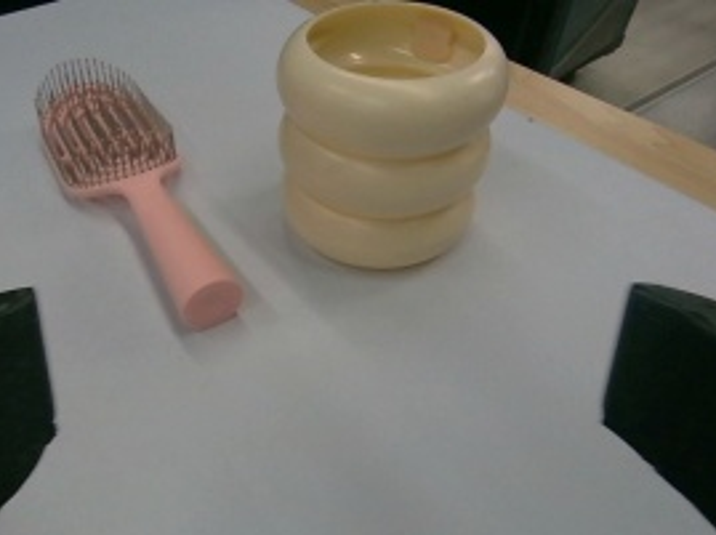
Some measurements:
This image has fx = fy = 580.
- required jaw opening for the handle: 25 mm.
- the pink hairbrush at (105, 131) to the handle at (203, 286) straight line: 161 mm.
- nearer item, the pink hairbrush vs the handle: The handle.
